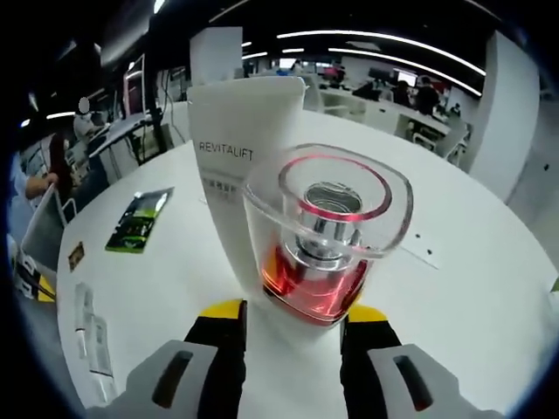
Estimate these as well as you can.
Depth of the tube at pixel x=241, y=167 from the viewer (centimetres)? It's about 6.4 cm away.
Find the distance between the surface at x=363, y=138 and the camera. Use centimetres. It's roughly 55.5 cm from the lens.
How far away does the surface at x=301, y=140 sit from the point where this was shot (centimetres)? Roughly 48.7 cm from the viewpoint.
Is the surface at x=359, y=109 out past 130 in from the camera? no
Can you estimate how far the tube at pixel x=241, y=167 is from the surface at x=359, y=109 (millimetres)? Best guess: 2200 mm.
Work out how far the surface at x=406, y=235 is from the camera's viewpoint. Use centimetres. Somewhere near 24.8 cm.
